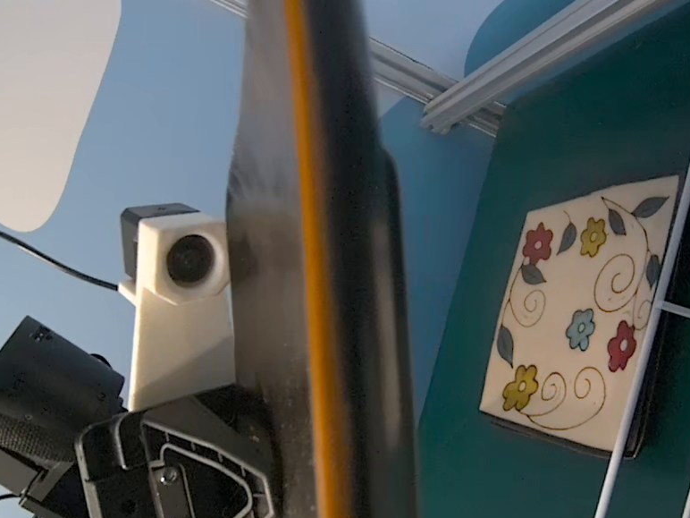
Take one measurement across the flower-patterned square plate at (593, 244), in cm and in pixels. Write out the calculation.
Physical span ≈ 20.9 cm
Edge pixels: (548, 435), (605, 190)
Span in pixels = √((605 − 548)² + (435 − 190)²) = 252 px
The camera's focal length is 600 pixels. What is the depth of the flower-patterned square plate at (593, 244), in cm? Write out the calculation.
Depth = focal length × physical span ÷ span in pixels = 600 × 20.9 ÷ 252 = 49.8 cm
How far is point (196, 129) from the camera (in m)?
0.775
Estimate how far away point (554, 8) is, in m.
0.626
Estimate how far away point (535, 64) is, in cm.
63.0
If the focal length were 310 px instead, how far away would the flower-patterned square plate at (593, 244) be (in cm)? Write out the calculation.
Depth = focal length × physical span ÷ span in pixels = 310 × 20.9 ÷ 252 = 25.7 cm
